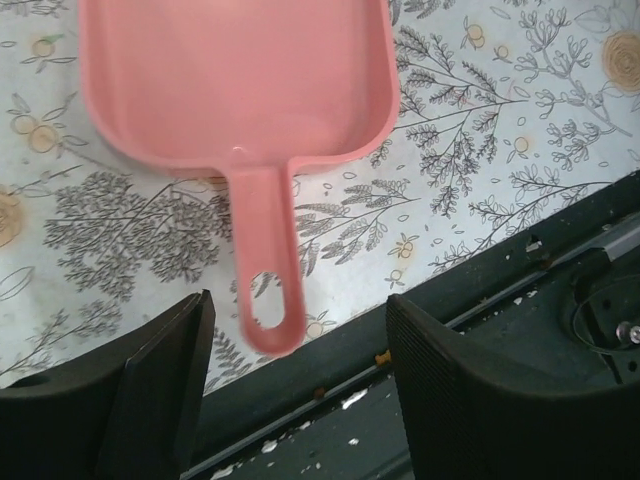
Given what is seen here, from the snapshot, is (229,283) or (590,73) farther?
(590,73)

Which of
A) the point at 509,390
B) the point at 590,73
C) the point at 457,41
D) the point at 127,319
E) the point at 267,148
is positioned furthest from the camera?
the point at 590,73

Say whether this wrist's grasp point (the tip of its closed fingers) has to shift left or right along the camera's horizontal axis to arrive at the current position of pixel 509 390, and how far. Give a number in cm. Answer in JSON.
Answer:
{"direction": "right", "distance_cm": 3.6}

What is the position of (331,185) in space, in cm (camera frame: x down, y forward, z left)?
(-2.8, 22.3, -0.6)

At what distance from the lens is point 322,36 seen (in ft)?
0.740

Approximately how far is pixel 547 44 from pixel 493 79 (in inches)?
1.77

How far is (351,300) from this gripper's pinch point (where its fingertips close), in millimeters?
79

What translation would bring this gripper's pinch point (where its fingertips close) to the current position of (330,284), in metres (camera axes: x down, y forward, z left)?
(0.002, 0.072, -0.013)

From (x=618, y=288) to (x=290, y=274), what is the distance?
20.1cm

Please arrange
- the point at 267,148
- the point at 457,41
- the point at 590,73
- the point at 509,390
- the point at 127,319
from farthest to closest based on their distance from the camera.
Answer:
1. the point at 590,73
2. the point at 457,41
3. the point at 267,148
4. the point at 127,319
5. the point at 509,390

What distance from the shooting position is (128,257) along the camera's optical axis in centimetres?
19.7

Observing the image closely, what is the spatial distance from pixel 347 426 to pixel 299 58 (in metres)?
0.190

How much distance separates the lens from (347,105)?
227 mm

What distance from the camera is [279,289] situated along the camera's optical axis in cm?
21.3

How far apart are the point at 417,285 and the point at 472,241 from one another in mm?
41

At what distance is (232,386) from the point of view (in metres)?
0.207

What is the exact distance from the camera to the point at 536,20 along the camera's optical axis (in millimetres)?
260

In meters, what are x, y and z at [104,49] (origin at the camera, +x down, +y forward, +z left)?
(-0.089, 0.196, 0.101)

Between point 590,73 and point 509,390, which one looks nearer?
point 509,390

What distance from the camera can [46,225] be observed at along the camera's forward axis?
0.188 metres

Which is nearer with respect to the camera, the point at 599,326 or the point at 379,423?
the point at 379,423

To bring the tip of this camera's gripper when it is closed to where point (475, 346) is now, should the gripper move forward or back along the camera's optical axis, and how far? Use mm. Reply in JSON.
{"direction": "back", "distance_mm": 54}

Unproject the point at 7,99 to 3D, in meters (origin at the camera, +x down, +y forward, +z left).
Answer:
(-0.063, 0.187, 0.141)

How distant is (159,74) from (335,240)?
11.8 centimetres

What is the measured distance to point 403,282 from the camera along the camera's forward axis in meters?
0.231

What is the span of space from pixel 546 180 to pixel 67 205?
0.257 meters

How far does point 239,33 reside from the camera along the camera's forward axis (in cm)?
21.5
